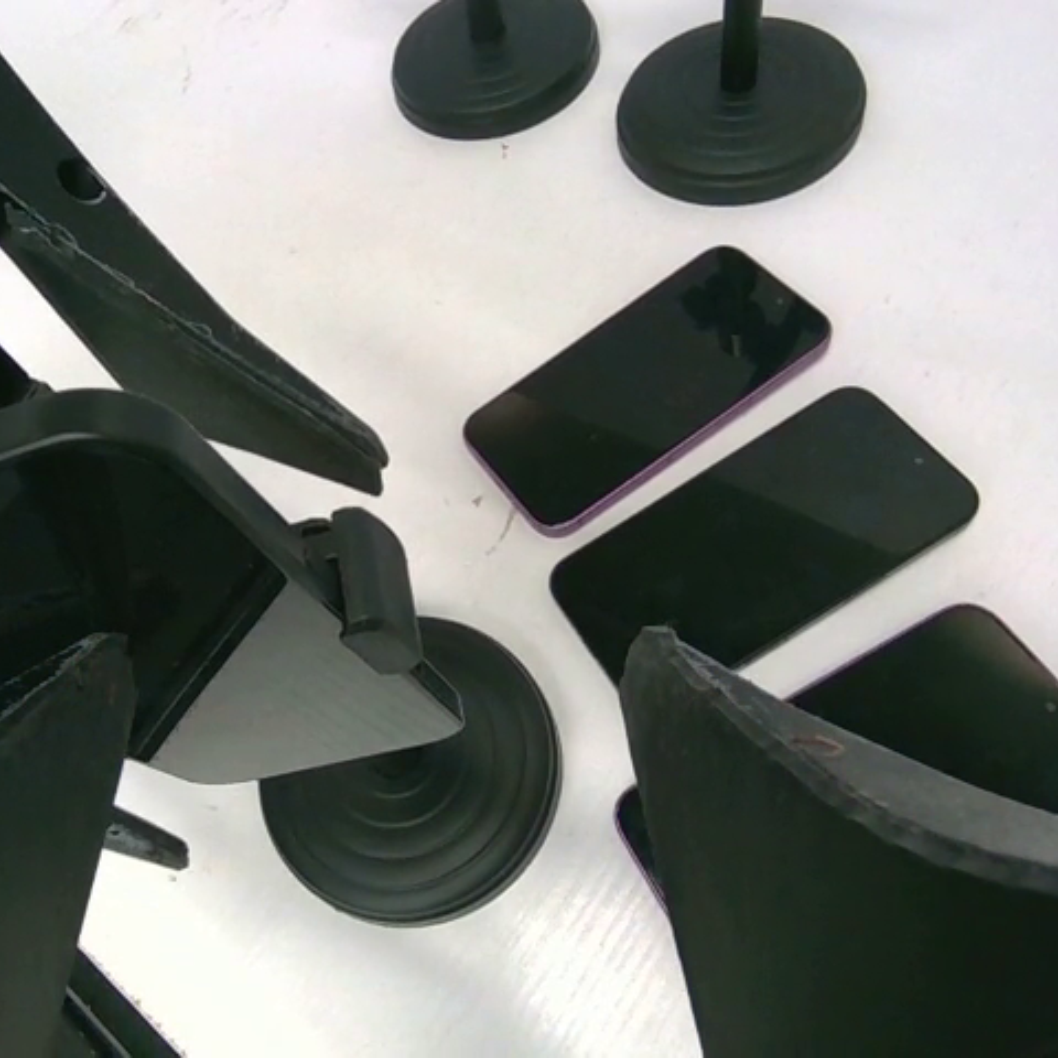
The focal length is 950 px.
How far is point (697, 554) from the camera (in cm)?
35.9
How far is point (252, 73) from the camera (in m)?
0.577
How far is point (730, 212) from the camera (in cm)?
43.4
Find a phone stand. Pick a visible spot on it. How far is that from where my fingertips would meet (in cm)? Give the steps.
Where the fingertips would meet: pixel (381, 651), depth: about 14.9 cm
Phone stand: pixel (494, 56), depth: about 50.2 cm
Forward = object depth - fingertip depth = 50.2 - 14.9 = 35.3 cm
Right of the fingertips: about 5.7 cm
Down from the fingertips: about -27.3 cm
Straight-line distance = sqrt(forward^2 + right^2 + down^2) = sqrt(35.3^2 + 5.7^2 + (-27.3)^2) = 45.0 cm
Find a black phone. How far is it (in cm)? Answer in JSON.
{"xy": [948, 695], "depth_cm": 31.2}
